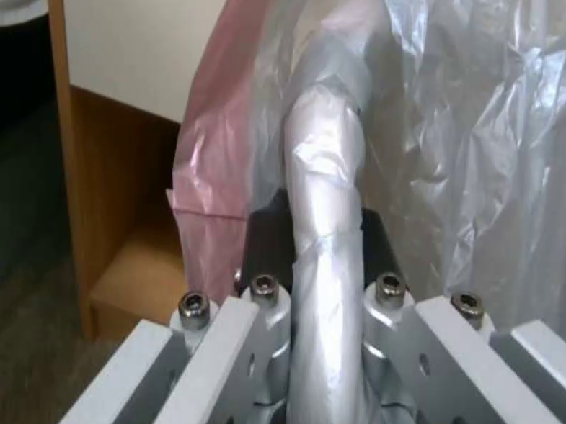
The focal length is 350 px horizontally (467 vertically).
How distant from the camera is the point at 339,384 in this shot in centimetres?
9.1

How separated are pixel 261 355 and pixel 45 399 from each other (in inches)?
17.86

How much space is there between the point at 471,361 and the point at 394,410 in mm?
31

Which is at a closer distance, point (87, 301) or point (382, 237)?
point (382, 237)

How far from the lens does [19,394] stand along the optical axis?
1.358 ft

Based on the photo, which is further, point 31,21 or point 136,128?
point 136,128

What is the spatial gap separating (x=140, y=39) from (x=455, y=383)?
28.5cm

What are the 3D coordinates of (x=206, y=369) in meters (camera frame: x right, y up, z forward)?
(-0.016, -0.024, 0.072)

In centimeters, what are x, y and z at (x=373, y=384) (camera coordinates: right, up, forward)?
(2.5, -3.5, 9.8)

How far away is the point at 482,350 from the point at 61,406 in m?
0.485

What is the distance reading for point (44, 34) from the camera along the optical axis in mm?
398

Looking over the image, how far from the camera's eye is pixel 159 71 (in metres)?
0.287

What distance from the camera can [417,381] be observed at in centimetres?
8.5

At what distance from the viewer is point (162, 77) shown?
0.288 m

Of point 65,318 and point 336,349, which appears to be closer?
point 336,349

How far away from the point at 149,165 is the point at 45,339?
0.726 ft

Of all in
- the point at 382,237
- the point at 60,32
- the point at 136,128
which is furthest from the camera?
the point at 136,128

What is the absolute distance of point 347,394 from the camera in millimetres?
91

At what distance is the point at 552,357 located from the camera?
76mm

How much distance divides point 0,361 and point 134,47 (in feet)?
1.196

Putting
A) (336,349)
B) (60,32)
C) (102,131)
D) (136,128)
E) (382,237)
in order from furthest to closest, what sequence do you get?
(136,128) → (102,131) → (60,32) → (382,237) → (336,349)

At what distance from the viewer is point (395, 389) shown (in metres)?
0.096

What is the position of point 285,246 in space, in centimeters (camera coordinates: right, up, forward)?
(0.1, -0.8, 11.4)
